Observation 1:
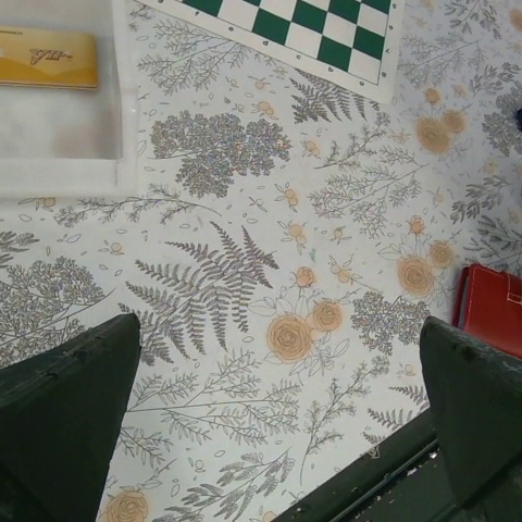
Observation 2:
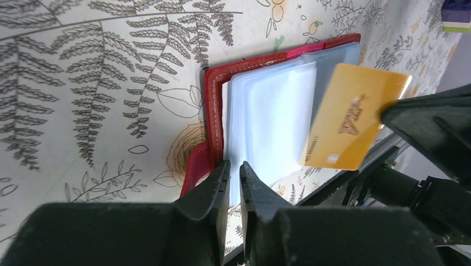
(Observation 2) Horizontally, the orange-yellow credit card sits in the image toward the right.
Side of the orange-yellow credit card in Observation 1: left.
